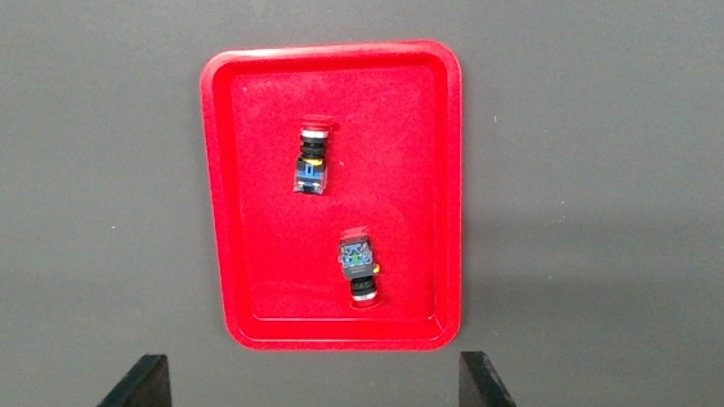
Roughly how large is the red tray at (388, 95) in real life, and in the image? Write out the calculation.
Real size ≈ 33.2 cm
Opposite edges: (330, 45), (334, 348)
Apparent size = sqrt((334 - 330)^2 + (348 - 45)^2) = 303 px
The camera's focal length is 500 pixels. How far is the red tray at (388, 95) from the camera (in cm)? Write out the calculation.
Distance = focal length * real size / apparent size = 500 * 33.2 / 303 = 54.8 cm
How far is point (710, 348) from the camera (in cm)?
56.1
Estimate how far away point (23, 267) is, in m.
0.611
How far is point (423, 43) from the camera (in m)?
0.495
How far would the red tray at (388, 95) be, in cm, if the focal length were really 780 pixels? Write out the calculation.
Distance = focal length * real size / apparent size = 780 * 33.2 / 303 = 85.5 cm
